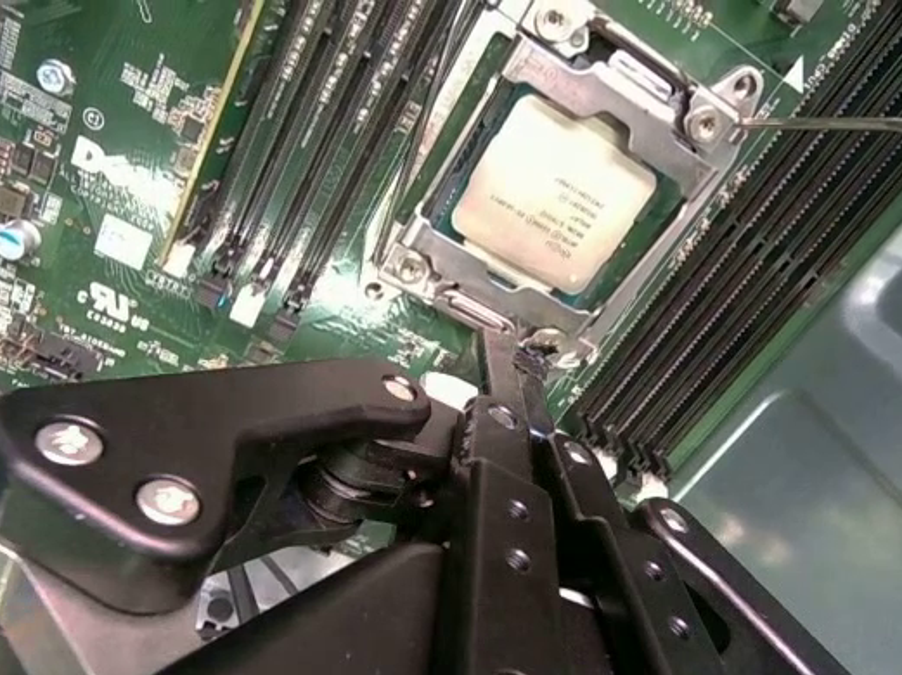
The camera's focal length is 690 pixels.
Q1. Can you estimate how wide the chip at (551, 199) actually is?
a) 4.4 centimetres
b) 2.2 centimetres
c) 1.1 centimetres
A1. a)

Q2. Find the depth of the chip at (551, 199).
a) 31.5 centimetres
b) 56.2 centimetres
c) 17.6 centimetres
d) 9.8 centimetres
A2. c)

